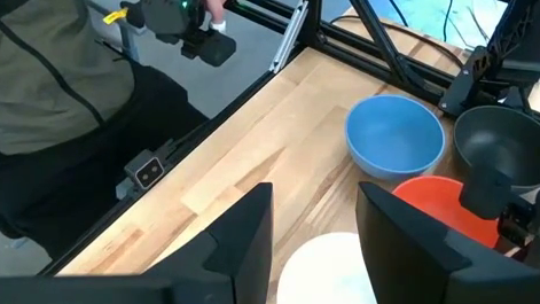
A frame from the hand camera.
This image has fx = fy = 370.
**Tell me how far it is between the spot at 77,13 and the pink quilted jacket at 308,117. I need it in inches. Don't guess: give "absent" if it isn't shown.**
absent

**How far is the spot at 313,76 from me, looking through this camera (inches)?**
29.0 in

**Locate an olive jacket and estimate the distance from the camera (inches). Don't guess: give "absent" if it isn't shown.**
14,63, 28.6 in

